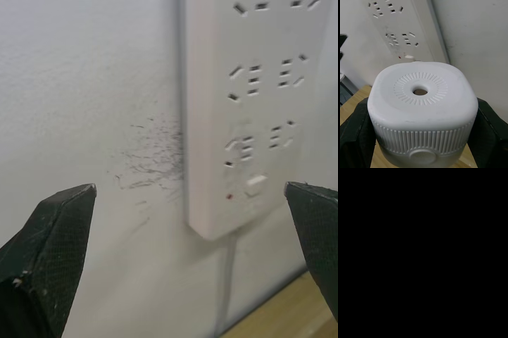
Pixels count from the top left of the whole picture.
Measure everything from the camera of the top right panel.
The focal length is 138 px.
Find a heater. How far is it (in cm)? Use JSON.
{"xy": [423, 101], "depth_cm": 6.8}
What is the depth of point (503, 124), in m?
0.064
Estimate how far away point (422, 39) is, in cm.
15.5
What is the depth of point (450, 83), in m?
0.077
